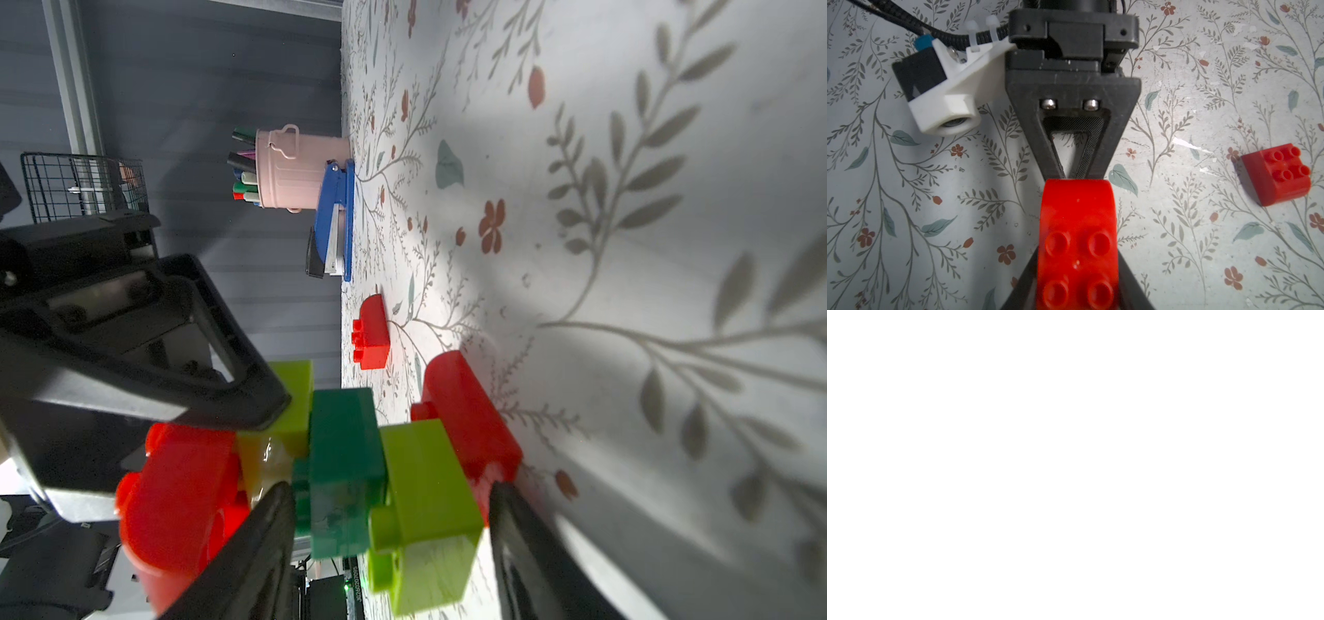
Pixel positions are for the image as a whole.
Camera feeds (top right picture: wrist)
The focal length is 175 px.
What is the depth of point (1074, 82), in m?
0.090
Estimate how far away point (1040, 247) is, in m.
0.070
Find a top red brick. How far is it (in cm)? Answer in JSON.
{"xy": [1077, 241], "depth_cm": 7.0}
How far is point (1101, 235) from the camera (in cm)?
7.0
